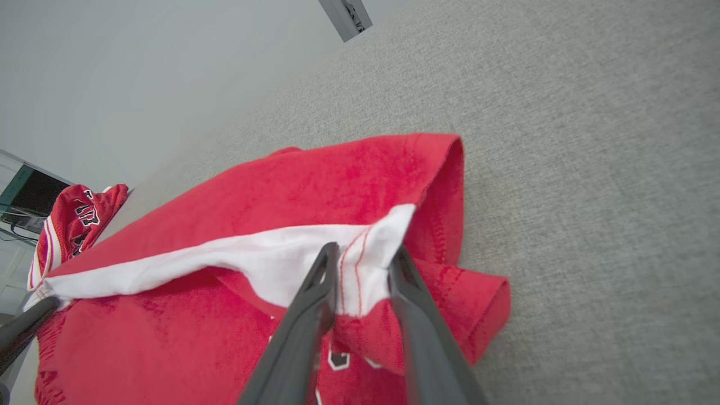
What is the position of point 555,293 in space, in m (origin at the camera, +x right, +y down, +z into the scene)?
(0.068, 0.032, 0.095)

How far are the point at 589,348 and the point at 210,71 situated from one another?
71.3 cm

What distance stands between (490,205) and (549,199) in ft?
0.072

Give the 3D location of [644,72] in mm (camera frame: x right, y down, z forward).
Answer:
(128, -57, 117)

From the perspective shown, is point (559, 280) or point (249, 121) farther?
point (249, 121)

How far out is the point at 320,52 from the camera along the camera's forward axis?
570mm

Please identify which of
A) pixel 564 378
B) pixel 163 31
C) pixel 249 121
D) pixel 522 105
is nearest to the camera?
pixel 564 378

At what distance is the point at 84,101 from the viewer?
627mm

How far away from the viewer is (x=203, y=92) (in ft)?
2.065

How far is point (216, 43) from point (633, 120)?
2.122 ft

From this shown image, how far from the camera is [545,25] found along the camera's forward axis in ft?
0.533

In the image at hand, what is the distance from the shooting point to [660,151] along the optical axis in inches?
3.92

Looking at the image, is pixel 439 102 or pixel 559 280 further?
pixel 439 102

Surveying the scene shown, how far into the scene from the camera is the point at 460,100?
0.532 feet

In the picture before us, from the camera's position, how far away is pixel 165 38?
52.8 cm

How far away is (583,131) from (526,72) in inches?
2.05

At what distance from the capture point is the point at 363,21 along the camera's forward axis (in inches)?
21.03

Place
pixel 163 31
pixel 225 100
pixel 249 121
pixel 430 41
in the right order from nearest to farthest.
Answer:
pixel 430 41 < pixel 249 121 < pixel 163 31 < pixel 225 100

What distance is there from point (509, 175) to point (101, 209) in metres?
0.562

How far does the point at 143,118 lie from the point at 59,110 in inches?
7.68

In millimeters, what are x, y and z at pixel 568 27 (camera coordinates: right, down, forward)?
(119, -99, 152)

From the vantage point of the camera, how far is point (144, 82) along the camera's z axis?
0.601 metres
